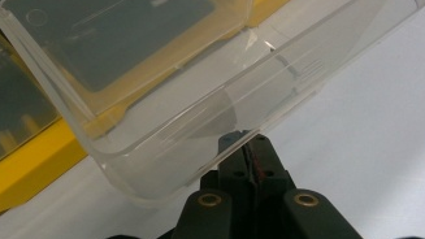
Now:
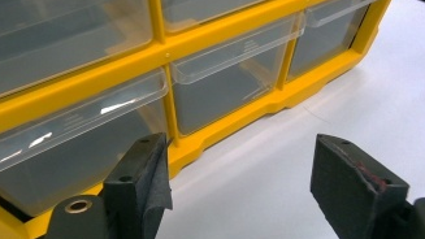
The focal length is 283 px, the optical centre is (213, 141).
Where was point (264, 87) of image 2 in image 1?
[207, 2]
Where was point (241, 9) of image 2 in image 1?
out of view
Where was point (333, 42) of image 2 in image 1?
out of view
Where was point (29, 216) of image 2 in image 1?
out of view
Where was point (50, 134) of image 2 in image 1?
out of view
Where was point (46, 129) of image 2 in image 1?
out of view
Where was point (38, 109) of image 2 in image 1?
out of view
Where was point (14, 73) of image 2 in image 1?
out of view
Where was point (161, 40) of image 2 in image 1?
out of view
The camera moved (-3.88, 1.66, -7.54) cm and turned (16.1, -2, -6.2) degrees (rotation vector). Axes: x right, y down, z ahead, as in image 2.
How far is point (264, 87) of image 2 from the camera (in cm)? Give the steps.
Match in image 1: (207, 2)
Lens distortion: small
With the camera's turn undone = (207, 2) rotated by (-16.1, 2, 6.2) degrees = (227, 91)
Shift in x = 227 - 264 = -37 px
Pixels from centre = 227 - 213 = 14 px
Depth = (focal length · move right - pixels from centre · move ahead) / shift = (283 · (-3.88) - 14 · (-7.54)) / (-37) = (-1098.04 - (-105.56)) / (-37) = -992.48 / (-37) = 26.8 cm
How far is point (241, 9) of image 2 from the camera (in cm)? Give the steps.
Match in image 1: out of view, so can't triangulate
Estimated depth ≈ 18.6 cm
